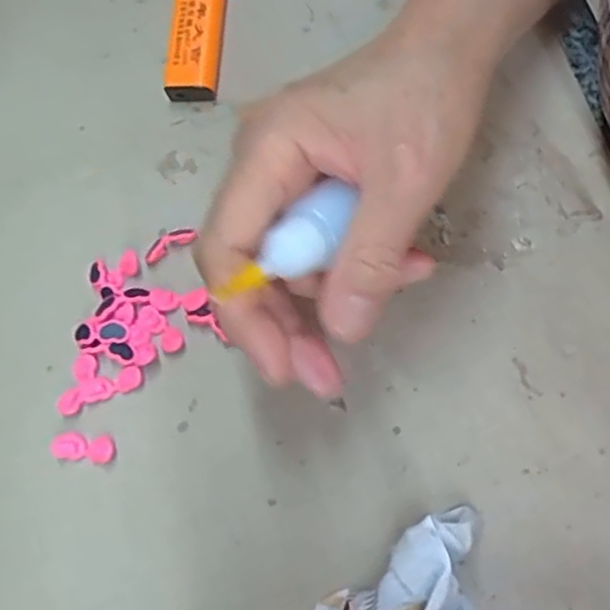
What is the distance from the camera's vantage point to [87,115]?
0.334 metres

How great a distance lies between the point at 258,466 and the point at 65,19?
25.1cm

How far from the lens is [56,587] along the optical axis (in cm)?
27.8

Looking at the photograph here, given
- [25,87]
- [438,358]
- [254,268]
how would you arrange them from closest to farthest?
[254,268] → [438,358] → [25,87]

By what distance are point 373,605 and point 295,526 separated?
47 millimetres

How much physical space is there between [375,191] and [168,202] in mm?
135

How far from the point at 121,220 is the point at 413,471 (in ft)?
0.550

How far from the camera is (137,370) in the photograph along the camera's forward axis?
28.6cm

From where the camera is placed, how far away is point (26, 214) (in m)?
0.324

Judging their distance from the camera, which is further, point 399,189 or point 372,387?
point 372,387

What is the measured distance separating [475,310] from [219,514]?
0.125m

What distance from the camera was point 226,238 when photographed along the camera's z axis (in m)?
0.205

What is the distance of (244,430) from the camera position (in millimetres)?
275

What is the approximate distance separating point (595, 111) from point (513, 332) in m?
0.118

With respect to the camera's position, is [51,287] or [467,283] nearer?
[467,283]

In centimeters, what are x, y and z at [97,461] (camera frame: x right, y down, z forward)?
(-7.7, 5.8, 28.1)

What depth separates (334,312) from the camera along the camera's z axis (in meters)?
0.214

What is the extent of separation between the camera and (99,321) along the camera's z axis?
29.3 cm

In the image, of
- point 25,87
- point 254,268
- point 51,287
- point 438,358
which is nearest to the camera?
point 254,268

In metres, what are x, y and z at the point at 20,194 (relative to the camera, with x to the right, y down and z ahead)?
(-0.130, -0.053, 0.328)

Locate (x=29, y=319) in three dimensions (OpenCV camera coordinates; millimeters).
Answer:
(-116, 4, 311)

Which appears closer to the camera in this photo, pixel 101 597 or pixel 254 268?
pixel 254 268

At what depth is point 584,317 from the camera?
267 millimetres
